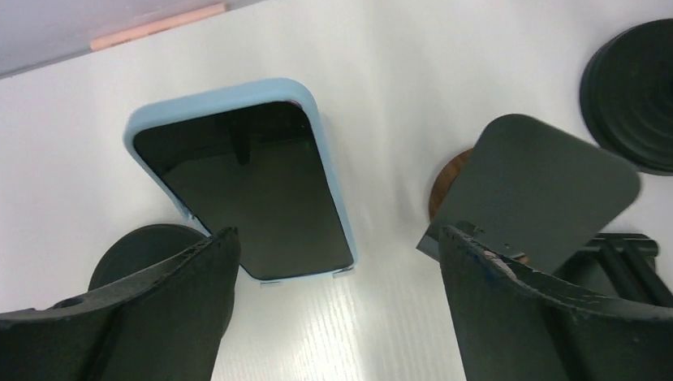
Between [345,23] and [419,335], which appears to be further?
[345,23]

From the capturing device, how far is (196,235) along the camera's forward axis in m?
0.268

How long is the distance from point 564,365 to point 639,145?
0.813 feet

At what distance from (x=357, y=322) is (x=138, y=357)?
0.643 ft

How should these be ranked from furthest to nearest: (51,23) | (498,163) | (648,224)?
1. (51,23)
2. (648,224)
3. (498,163)

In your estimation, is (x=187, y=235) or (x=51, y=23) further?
(x=51, y=23)

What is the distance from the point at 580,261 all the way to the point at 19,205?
436 mm

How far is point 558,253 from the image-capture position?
0.174m

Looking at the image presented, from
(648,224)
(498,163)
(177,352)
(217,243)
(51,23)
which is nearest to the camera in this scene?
(177,352)

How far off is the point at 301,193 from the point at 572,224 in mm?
128

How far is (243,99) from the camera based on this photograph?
0.419 ft

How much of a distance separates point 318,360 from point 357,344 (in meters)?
0.031

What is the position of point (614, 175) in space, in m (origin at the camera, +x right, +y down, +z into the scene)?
(0.114, -0.006, 0.140)

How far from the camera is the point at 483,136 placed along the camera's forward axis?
0.529ft

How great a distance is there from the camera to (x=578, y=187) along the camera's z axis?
0.150 m

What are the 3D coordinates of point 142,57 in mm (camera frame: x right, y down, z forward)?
(-169, -116, 306)

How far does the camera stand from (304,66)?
0.286 m

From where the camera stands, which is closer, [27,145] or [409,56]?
[409,56]

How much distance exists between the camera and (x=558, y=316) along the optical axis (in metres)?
0.066

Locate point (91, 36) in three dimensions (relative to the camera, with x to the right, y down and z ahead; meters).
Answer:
(-0.220, -0.137, 0.315)

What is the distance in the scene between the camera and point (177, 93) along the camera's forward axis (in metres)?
0.297

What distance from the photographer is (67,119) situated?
307 millimetres

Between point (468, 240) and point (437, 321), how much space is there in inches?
5.86
